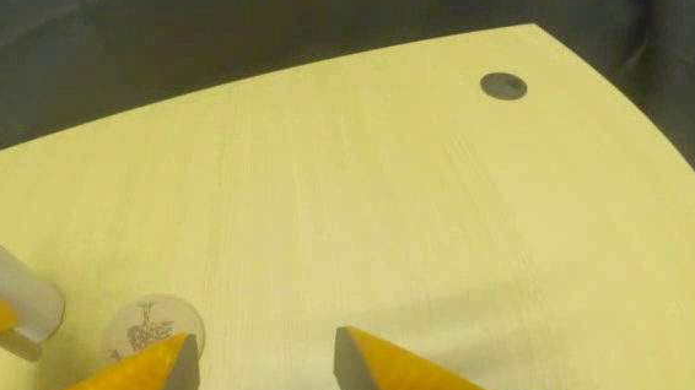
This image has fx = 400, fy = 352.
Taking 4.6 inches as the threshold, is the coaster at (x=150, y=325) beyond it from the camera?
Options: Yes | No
Yes
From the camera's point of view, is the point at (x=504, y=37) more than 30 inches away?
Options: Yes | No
No
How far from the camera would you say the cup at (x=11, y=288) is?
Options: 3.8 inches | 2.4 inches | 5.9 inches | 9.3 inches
9.3 inches
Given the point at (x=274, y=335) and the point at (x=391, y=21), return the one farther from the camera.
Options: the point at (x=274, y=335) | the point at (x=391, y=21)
the point at (x=391, y=21)
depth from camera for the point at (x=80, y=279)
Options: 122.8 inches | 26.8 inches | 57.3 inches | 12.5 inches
12.5 inches
